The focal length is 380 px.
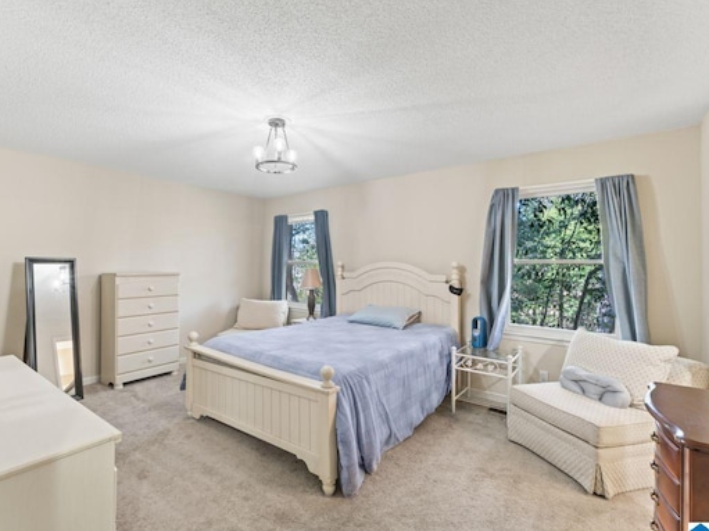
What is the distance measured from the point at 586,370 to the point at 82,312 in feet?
15.3

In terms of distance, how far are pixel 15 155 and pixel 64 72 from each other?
6.80 feet

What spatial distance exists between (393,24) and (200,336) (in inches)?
176

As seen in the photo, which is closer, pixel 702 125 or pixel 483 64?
pixel 483 64

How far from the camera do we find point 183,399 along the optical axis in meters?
3.48

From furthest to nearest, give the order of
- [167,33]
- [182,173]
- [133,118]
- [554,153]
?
1. [182,173]
2. [554,153]
3. [133,118]
4. [167,33]

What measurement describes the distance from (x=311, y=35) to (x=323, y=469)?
228 cm

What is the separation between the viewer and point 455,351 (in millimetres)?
3488

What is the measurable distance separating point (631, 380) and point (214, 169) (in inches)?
160

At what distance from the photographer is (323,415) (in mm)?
2167

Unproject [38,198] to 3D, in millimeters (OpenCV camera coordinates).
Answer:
(-3096, -652, 3435)

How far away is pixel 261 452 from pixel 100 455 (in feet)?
5.25

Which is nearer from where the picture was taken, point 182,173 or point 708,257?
point 708,257

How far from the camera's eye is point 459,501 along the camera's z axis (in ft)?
7.13

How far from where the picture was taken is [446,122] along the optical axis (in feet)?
9.13

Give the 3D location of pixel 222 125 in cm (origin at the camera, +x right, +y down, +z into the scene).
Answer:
(-100, -105, 273)

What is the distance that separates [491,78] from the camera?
2.13 m

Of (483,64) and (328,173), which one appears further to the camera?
(328,173)

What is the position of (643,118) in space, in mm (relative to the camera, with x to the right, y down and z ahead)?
(2009, -1034, 2771)

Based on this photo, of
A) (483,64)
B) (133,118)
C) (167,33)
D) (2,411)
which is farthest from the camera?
(133,118)

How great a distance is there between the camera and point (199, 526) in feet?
6.12

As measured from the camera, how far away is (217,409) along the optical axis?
2869mm

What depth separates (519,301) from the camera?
376cm
